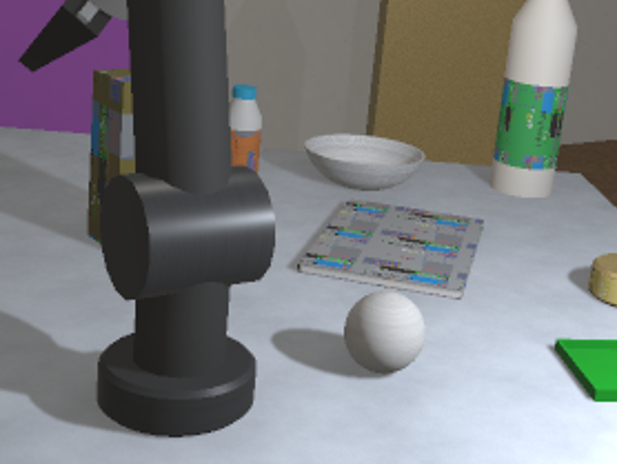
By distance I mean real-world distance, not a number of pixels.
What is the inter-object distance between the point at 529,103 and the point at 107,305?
0.667 m

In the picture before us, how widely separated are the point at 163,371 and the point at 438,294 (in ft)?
1.197

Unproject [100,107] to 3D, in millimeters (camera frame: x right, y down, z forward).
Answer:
(-205, -124, 1046)

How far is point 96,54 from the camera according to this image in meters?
2.410

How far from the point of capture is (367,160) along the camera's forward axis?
1436mm

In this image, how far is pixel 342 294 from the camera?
3.315 feet

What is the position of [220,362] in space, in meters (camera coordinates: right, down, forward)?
(-0.063, 0.095, 0.768)

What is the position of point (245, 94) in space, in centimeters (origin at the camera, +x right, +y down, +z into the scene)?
(-7.8, -17.0, 128.4)

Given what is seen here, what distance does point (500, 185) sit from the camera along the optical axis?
1.404 meters

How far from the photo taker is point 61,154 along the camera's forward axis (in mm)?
1387

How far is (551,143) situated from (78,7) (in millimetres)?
727

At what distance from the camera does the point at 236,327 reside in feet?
3.014

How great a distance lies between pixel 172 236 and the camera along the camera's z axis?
0.693 meters

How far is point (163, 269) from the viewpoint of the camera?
697mm

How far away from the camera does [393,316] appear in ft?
2.698
